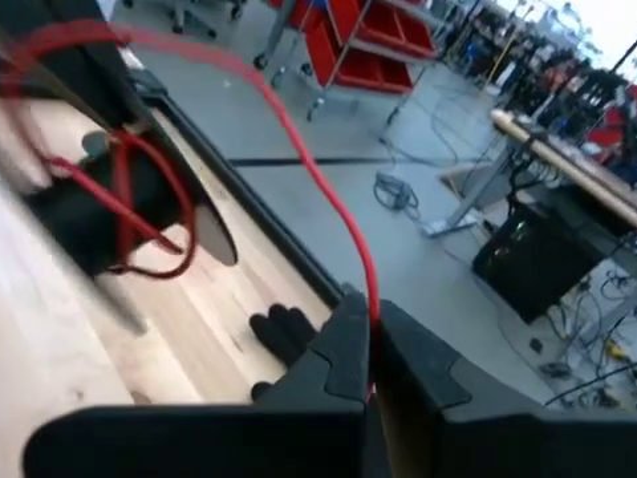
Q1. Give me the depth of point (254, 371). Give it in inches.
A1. 14.8

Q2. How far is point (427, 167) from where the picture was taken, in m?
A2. 3.424

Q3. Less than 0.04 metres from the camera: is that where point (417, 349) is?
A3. no

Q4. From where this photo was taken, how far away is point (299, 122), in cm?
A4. 290.7

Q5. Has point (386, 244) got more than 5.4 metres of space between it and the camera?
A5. no

